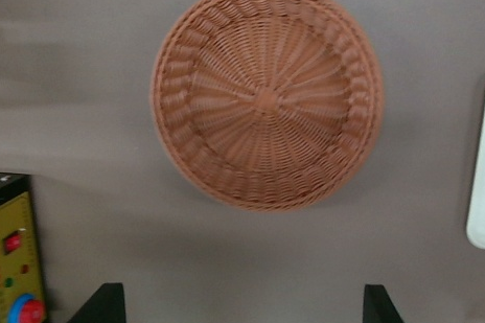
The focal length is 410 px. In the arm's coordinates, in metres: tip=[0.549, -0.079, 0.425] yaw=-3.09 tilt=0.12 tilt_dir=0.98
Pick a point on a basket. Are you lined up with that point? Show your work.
Basket: at (268, 94)
Going straight down, the gripper lands at: (288, 121)
Gap right in the picture ≈ -0.027 m
Gap up in the picture ≈ 0.035 m
Picture right, in the arm's axes = (cos(yaw), sin(yaw)) = (cos(-3.09), sin(-3.09)) = (-0.999, -0.052)
Picture up, in the arm's axes = (-sin(yaw), cos(yaw)) = (0.052, -0.999)
Move = gap right · picture right + gap up · picture up = -0.027 · (-0.999, -0.052) + 0.035 · (0.052, -0.999) = (0.029, -0.034) m
Target = tip + move = (0.549, -0.079) + (0.029, -0.034) = (0.578, -0.113) m
Distance to move = √(0.029² + (-0.034)²) = 0.045 m
Lined up (within 0.02 m)? 0.045 ≥ 0.02, so no
